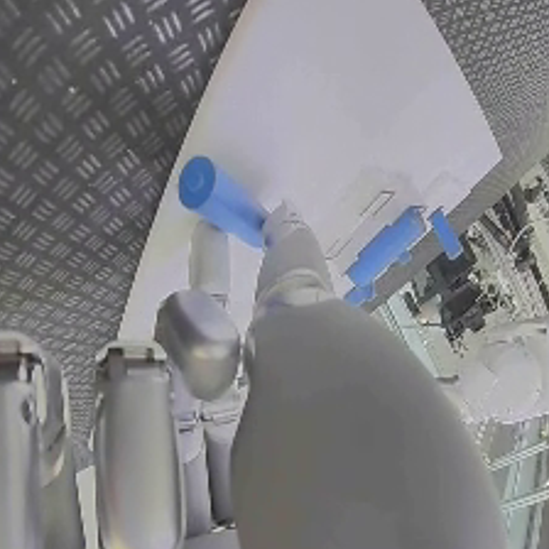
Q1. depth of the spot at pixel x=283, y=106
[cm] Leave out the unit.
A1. 10.8

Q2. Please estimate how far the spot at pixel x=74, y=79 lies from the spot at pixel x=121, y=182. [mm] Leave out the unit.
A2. 34

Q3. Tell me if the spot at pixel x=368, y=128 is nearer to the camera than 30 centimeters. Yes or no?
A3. Yes

